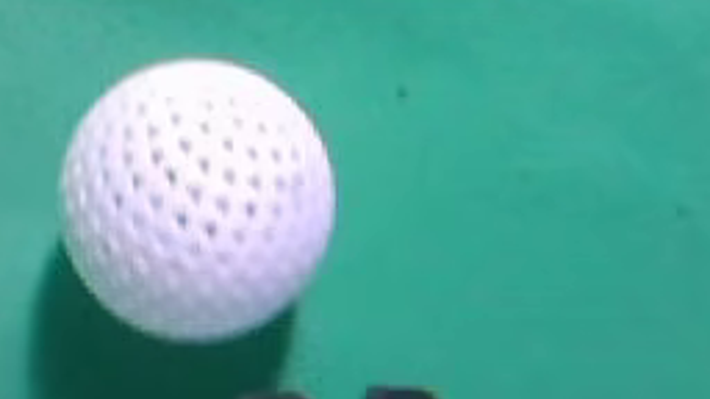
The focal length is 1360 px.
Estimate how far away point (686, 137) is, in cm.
23.0
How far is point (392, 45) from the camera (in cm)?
22.7
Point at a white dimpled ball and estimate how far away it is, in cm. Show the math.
Location: (195, 170)
Endpoints: (198, 59), (198, 339)
Span in pixels = 339 - 59 = 280 px
True span: about 3.9 cm
Depth = focal length * true span / span in pixels = 1360 * 3.9 / 280 = 18.9 cm
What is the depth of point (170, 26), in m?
0.23
